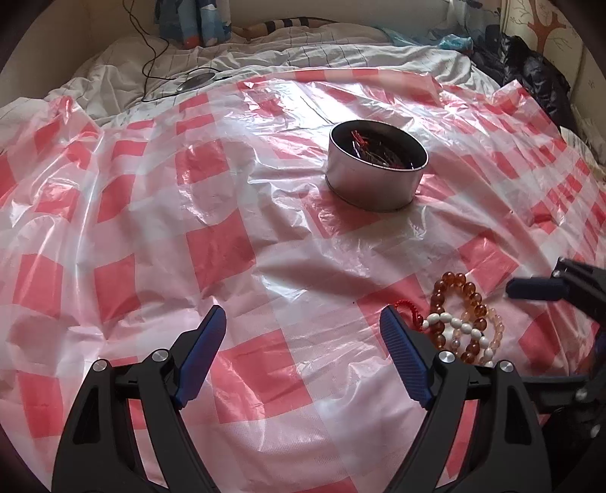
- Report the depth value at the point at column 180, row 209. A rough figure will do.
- 20 centimeters.
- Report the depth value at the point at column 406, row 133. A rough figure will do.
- 21 centimeters.
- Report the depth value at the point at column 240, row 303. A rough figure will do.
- 16 centimeters.
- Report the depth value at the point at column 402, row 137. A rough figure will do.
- 22 centimeters.
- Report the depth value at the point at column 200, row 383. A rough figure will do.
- 8 centimeters.
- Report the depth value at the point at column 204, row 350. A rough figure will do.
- 9 centimeters.
